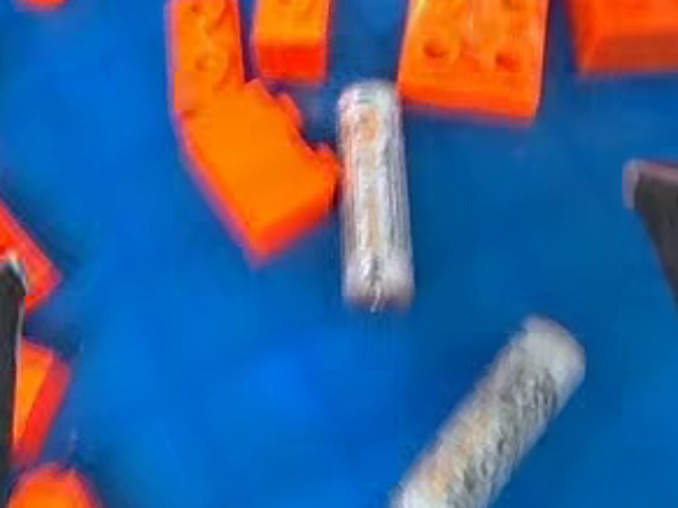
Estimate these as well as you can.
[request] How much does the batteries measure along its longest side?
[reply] 50 millimetres
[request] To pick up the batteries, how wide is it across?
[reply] 14 millimetres
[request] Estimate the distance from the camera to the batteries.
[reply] 192 millimetres
